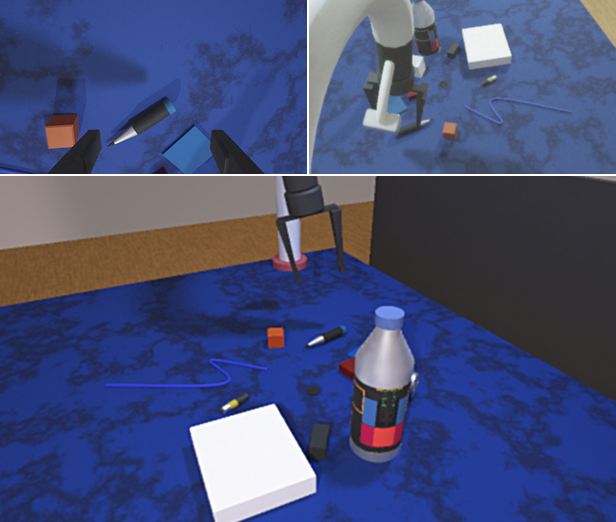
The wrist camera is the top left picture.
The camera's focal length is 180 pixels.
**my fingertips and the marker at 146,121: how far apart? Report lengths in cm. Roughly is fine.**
10 centimeters

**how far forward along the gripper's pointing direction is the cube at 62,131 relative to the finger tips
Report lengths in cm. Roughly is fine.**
6 centimeters

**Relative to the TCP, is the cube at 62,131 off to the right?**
no

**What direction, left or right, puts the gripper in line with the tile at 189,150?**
right

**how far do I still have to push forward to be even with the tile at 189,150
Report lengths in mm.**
114 millimeters

